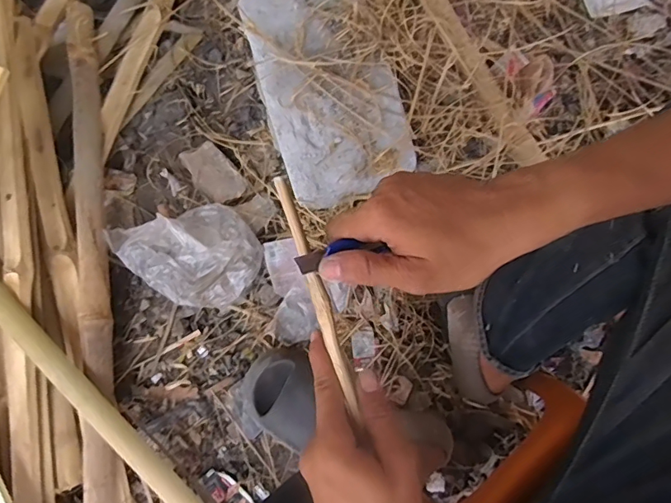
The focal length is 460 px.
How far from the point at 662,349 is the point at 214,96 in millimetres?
720

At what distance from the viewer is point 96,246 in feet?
2.233

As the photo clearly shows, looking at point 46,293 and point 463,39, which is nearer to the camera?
point 46,293

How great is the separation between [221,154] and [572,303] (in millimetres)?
552

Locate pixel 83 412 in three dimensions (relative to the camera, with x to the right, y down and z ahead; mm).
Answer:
(-335, 215, 616)

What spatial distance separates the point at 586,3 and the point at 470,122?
31.8cm

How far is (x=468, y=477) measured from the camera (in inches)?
26.67

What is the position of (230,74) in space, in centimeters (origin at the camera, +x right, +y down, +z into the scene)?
(-17.7, -30.0, 78.3)

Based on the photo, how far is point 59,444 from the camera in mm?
630

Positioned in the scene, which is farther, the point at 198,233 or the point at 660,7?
the point at 660,7

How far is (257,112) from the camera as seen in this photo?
78.0cm

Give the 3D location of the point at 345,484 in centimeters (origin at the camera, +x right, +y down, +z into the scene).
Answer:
(0.6, 15.1, 30.0)

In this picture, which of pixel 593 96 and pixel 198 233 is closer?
pixel 198 233

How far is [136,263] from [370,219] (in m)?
0.491

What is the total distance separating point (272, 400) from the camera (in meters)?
0.679

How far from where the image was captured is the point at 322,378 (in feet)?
1.110

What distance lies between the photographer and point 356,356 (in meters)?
0.716

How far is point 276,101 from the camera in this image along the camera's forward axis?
0.697 meters

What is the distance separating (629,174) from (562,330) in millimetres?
319

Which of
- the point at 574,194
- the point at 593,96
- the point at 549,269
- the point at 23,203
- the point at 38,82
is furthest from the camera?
the point at 593,96

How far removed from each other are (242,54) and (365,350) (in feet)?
1.781

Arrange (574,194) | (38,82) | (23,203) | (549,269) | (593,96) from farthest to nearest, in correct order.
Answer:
1. (593,96)
2. (38,82)
3. (23,203)
4. (549,269)
5. (574,194)

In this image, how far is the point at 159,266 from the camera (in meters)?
0.684
